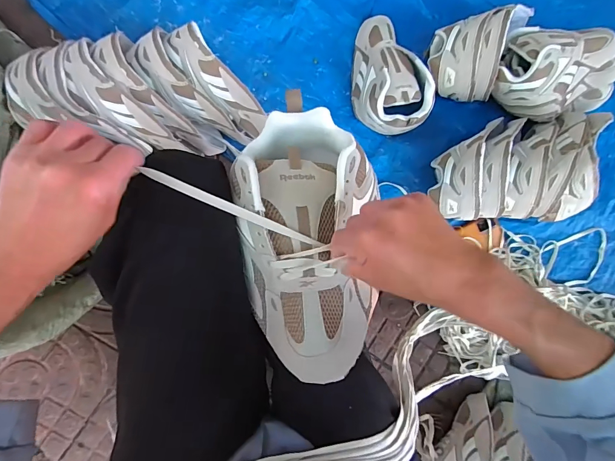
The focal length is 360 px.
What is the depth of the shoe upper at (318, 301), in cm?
33.8
